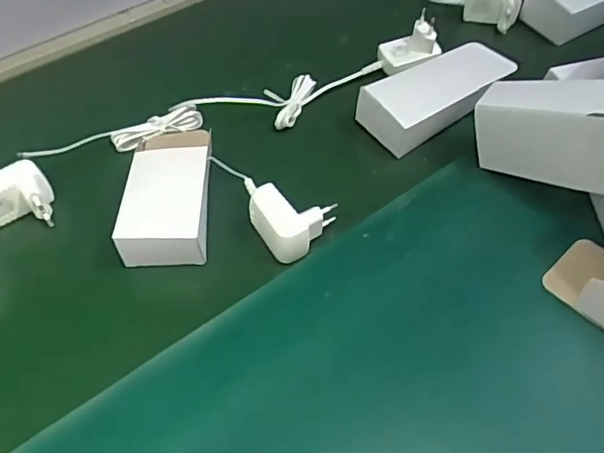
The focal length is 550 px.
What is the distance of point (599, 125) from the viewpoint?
409 mm

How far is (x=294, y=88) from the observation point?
0.569m

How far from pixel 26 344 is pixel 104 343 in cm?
5.9

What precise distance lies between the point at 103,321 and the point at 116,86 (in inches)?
11.64

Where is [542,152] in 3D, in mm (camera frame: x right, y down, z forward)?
(196, -61, 448)

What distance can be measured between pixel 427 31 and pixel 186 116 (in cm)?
26.1

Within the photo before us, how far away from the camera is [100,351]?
1.453 feet

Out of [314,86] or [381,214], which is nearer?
[381,214]

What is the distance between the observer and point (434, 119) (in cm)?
49.9

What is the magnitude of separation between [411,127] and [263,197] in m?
0.152

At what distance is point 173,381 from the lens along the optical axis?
1.238 feet

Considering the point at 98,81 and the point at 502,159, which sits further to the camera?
the point at 98,81

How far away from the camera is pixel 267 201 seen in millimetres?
438

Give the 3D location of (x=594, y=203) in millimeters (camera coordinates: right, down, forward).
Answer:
(253, -20, 474)

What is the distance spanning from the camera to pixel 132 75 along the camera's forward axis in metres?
0.627

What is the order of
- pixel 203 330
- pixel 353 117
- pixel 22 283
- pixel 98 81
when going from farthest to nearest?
1. pixel 98 81
2. pixel 353 117
3. pixel 22 283
4. pixel 203 330

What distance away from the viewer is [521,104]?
17.74 inches

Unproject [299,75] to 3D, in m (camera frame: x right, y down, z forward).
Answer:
(-0.002, -0.157, 0.570)

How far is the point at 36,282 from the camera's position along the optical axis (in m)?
0.451

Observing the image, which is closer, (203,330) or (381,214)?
(203,330)

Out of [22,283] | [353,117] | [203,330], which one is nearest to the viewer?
[203,330]

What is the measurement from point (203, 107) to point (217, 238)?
15.0 cm

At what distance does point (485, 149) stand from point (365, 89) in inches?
4.83
